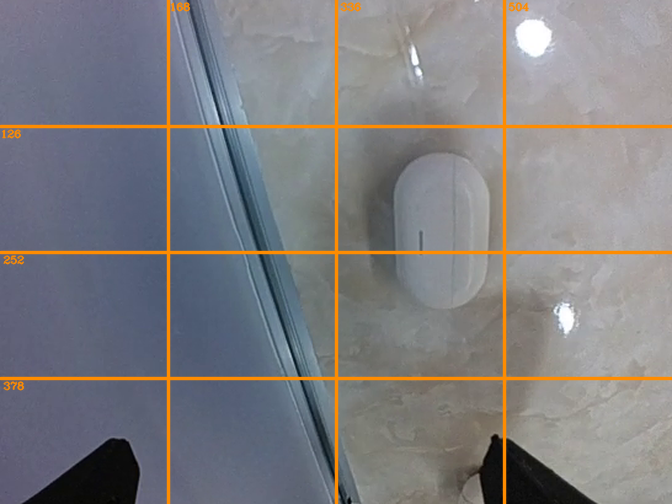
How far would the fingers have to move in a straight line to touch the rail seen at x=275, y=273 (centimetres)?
15.3
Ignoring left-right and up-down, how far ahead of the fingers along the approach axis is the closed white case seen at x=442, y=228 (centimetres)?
8.7
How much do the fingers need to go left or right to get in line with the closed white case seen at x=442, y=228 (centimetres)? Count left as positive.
-5.3
